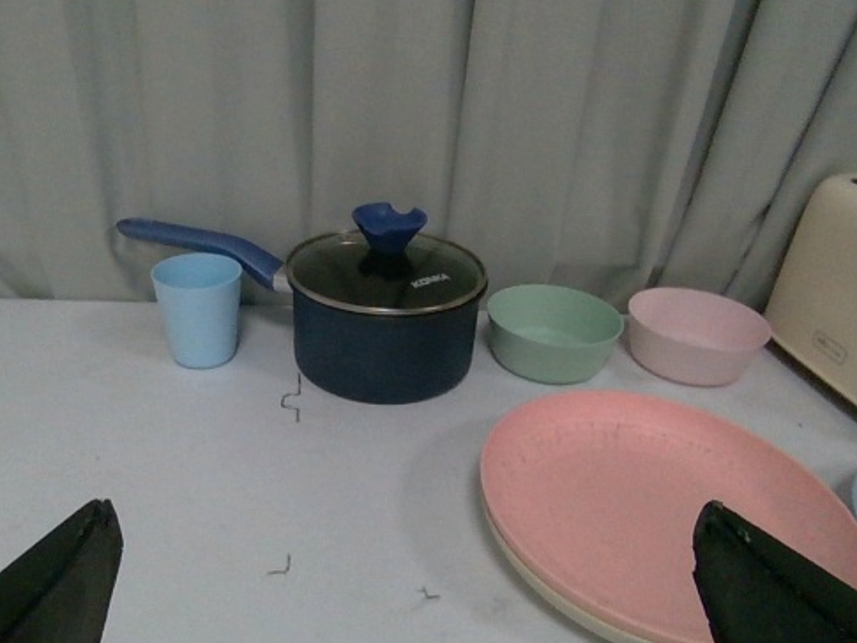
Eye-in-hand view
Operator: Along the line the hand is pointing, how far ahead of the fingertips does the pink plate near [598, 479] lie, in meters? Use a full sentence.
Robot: Ignoring sideways offset, the pink plate is ahead of the fingertips along the approach axis by 0.308 meters.
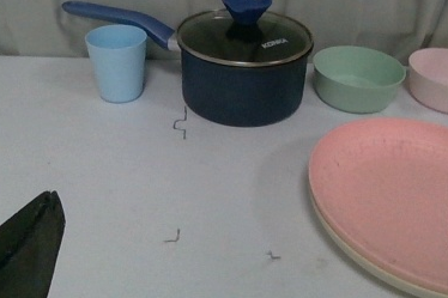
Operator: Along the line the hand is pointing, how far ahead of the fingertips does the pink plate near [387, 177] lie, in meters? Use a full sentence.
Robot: Ignoring sideways offset, the pink plate is ahead of the fingertips along the approach axis by 0.308 meters.
